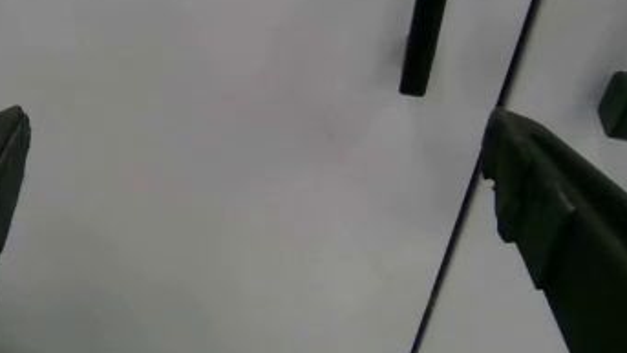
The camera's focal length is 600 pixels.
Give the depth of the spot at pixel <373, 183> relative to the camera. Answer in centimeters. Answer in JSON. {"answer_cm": 33.1}
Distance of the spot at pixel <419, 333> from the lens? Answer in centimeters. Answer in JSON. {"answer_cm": 41.6}
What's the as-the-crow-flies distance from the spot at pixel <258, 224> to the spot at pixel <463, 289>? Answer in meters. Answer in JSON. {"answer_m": 0.127}
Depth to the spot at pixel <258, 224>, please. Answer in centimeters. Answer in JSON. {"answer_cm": 37.1}
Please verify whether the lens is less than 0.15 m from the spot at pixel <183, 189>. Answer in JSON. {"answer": false}
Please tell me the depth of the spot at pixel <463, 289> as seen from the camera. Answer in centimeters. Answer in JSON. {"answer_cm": 37.9}
